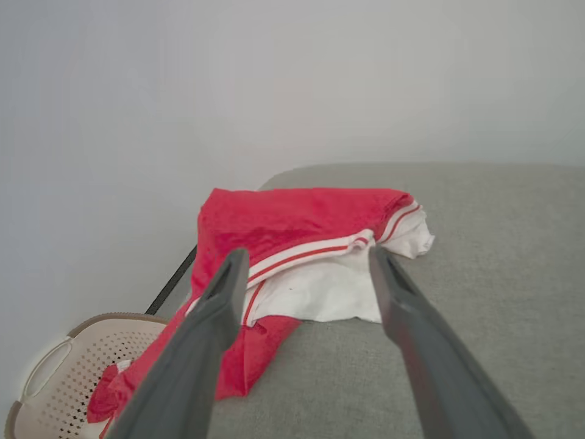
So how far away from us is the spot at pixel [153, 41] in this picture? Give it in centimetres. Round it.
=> 61
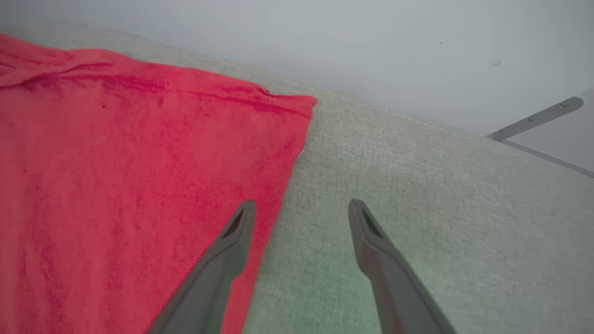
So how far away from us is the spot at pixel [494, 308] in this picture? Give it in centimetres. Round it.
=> 16
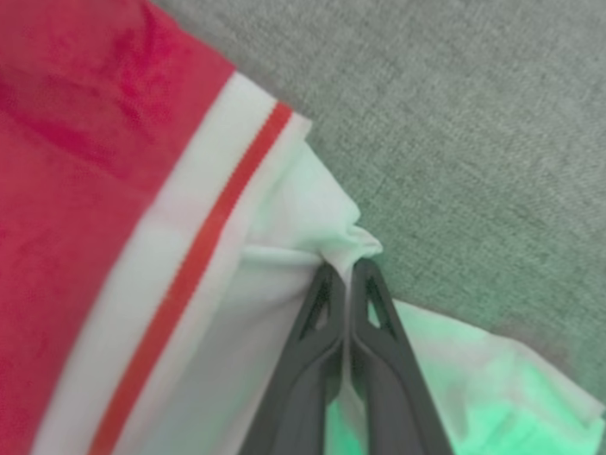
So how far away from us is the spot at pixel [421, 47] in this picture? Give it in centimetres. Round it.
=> 10
